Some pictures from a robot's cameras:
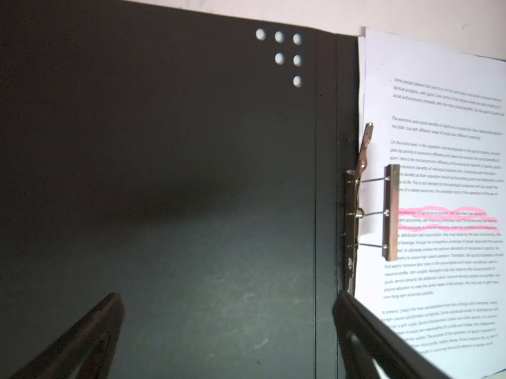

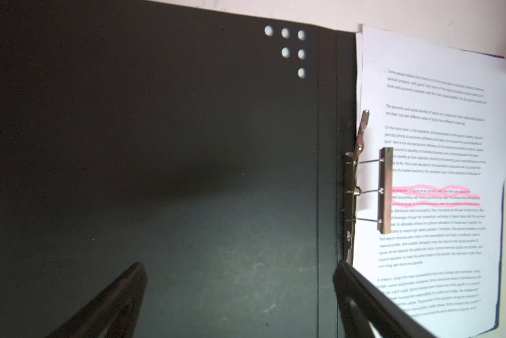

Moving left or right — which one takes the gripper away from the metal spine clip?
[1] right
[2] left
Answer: [2]
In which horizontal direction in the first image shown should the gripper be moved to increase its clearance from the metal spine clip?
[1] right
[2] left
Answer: [2]
